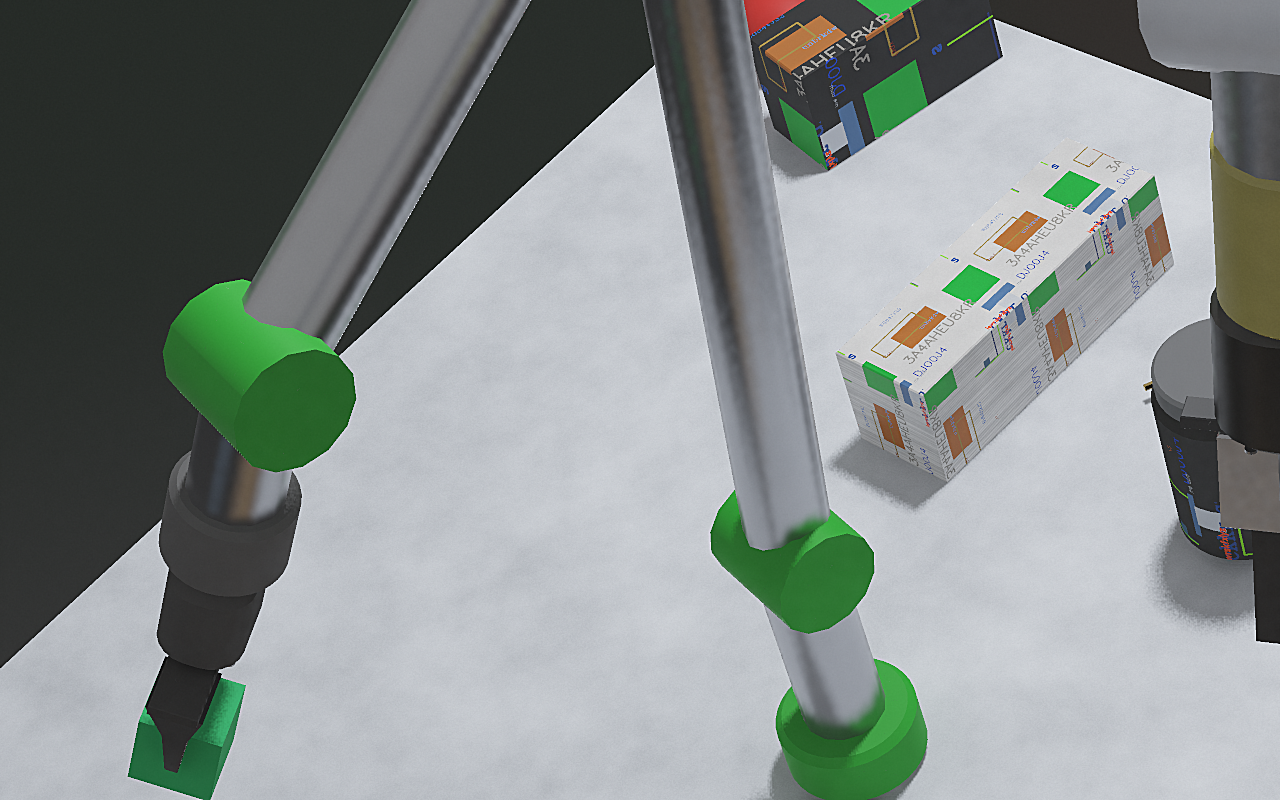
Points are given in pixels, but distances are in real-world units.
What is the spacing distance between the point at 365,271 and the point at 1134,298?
2.429 ft

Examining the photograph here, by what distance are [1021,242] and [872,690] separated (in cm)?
31.1

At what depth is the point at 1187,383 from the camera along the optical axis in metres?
2.081

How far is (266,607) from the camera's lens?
2305 millimetres

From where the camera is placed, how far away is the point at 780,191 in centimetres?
244.2

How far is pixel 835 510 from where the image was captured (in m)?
2.245

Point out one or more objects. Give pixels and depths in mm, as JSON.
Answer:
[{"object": "box", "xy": [1006, 308], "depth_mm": 2221}]

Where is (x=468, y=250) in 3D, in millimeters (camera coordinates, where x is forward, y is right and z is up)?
(2477, -104, 90)

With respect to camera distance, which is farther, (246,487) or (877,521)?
(877,521)

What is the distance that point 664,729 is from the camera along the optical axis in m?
2.164

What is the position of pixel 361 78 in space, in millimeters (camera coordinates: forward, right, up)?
(3619, -246, 284)

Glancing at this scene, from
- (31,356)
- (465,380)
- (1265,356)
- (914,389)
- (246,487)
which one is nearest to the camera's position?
(1265,356)

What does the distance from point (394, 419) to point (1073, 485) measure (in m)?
0.417

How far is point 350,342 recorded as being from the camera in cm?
337.5

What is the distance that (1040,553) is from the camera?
7.168 feet

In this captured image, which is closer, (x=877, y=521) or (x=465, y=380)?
(x=877, y=521)

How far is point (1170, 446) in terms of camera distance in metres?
2.102

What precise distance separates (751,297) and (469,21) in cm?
26.8
